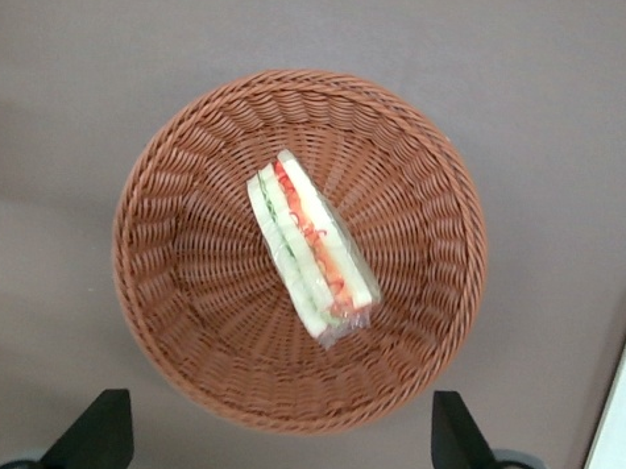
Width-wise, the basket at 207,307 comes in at 29.0cm.
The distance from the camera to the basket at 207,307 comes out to 45.1cm.
